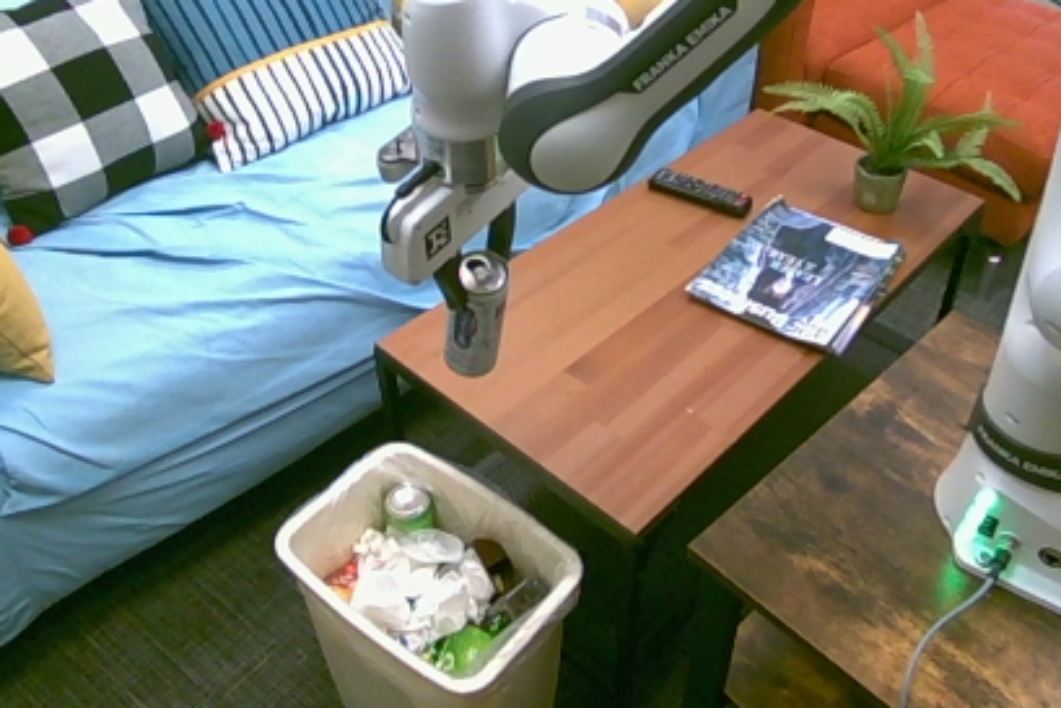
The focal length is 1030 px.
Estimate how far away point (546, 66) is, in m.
0.73
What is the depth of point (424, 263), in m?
0.87
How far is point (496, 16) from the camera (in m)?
0.76
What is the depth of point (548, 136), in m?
0.71
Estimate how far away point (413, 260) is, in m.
0.85
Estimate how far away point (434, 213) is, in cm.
84.8
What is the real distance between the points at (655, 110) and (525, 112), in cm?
9.0
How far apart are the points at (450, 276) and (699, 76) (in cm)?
34.9
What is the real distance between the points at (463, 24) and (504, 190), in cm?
21.1
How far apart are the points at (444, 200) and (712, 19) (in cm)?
29.0
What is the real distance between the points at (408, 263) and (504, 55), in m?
0.19
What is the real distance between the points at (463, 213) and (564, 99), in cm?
21.6
